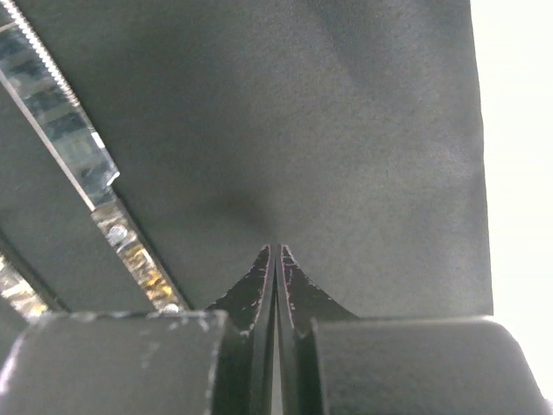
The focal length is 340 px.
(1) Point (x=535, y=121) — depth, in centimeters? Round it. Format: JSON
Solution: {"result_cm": 15}
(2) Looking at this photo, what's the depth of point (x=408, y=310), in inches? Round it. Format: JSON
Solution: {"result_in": 7}
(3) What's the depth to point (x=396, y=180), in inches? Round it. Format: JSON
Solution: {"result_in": 6}
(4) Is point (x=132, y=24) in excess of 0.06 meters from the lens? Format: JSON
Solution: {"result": true}
